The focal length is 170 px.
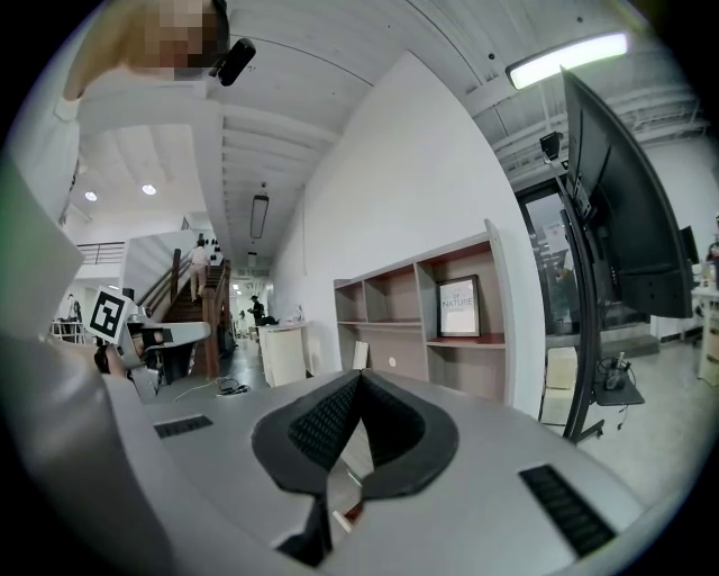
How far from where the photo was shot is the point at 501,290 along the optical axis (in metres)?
0.36

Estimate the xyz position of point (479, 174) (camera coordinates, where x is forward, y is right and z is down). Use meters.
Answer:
(0.483, 0.431, -0.408)

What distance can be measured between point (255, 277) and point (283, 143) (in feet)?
11.45

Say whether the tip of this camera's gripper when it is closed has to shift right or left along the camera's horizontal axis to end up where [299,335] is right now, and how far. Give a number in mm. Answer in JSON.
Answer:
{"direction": "left", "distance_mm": 547}

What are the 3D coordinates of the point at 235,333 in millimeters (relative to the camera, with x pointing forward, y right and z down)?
(3548, -3139, 1185)

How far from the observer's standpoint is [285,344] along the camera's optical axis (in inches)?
51.28

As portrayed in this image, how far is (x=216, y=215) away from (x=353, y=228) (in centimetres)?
255.4

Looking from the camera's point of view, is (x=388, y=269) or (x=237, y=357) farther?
(x=237, y=357)

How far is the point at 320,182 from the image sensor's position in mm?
1664

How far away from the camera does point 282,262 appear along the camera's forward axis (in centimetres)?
313.5

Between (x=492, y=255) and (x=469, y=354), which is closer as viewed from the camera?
(x=492, y=255)

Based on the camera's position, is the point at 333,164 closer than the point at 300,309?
Yes

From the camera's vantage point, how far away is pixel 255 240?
11.036 feet

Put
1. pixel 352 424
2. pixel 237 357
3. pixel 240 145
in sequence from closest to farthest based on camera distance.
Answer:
pixel 352 424
pixel 240 145
pixel 237 357

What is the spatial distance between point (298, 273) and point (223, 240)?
217.7 centimetres

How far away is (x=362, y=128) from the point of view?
3.481 feet

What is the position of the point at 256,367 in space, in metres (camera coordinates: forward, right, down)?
(2.388, -1.746, 1.353)

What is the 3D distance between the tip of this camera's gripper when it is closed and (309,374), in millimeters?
2181

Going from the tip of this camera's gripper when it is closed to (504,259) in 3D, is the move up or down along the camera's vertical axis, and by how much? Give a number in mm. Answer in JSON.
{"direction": "up", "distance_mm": 136}

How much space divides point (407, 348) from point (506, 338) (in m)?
0.47

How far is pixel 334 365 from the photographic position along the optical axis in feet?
4.56

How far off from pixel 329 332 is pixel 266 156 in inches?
83.51

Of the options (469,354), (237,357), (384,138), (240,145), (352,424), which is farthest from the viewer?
(237,357)

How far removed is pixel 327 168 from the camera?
154.2cm

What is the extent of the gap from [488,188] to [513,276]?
0.32 m

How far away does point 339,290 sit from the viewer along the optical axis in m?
1.08

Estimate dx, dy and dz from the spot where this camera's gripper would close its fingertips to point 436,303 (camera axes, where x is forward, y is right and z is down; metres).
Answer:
(0.496, 0.286, 0.012)
